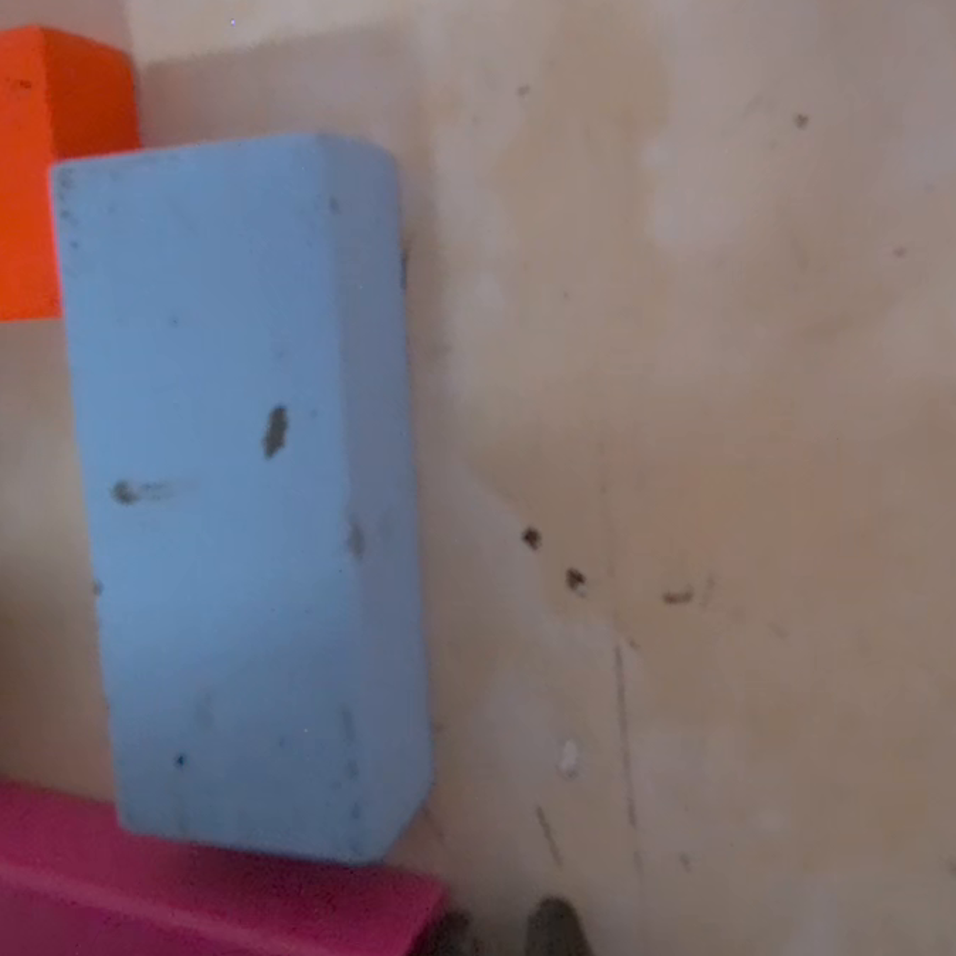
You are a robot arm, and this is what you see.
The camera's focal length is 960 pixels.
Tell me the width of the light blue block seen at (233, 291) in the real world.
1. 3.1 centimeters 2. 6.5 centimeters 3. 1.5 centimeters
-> 1
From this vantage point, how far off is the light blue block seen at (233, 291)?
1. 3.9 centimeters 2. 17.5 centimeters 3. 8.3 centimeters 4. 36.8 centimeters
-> 3
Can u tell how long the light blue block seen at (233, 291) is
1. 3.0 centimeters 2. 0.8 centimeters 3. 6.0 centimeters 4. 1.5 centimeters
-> 3
